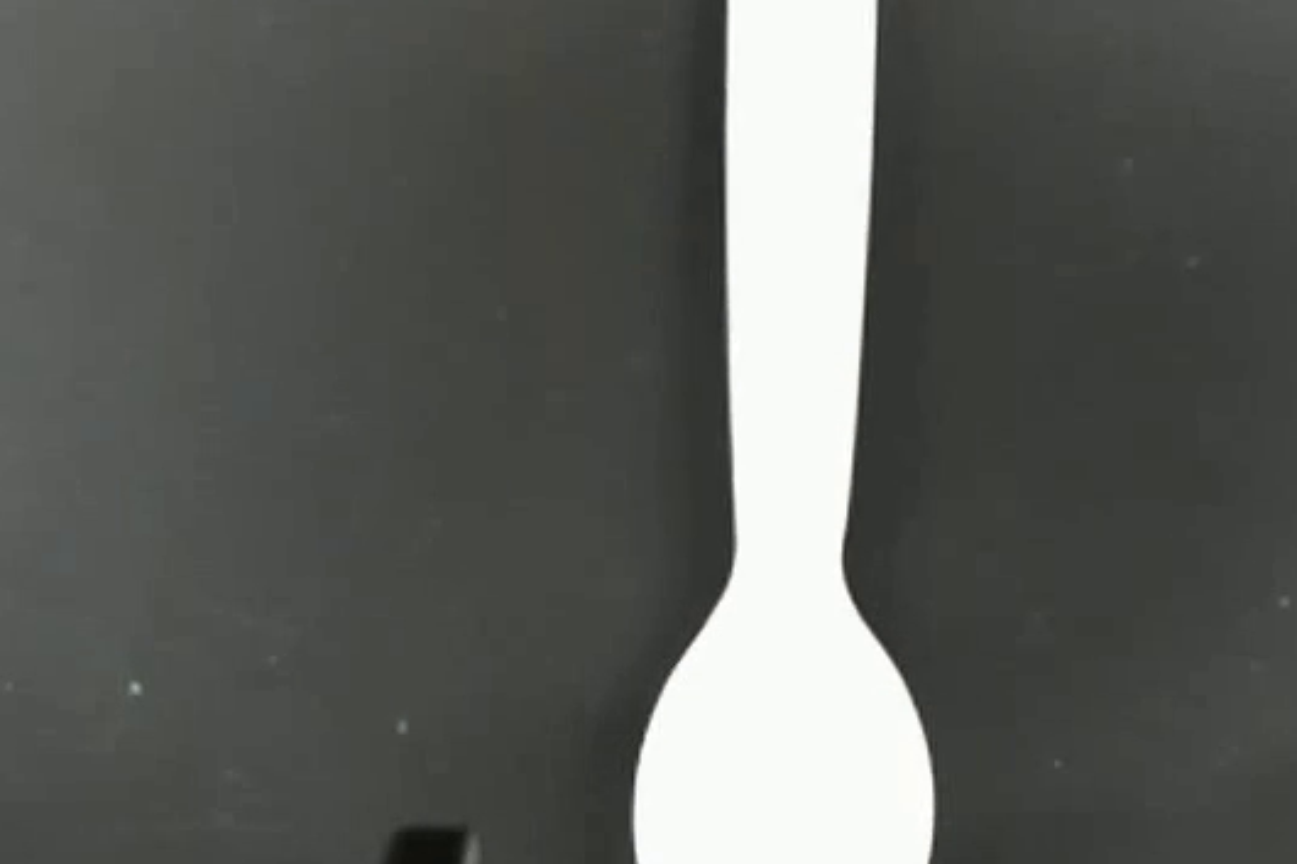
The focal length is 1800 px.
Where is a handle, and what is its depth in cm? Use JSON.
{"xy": [813, 336], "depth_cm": 17.5}
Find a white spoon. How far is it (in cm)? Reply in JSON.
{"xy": [781, 769], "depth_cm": 18.7}
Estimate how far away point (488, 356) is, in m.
0.181
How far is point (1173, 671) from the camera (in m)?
0.194
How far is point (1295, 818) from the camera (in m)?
0.200
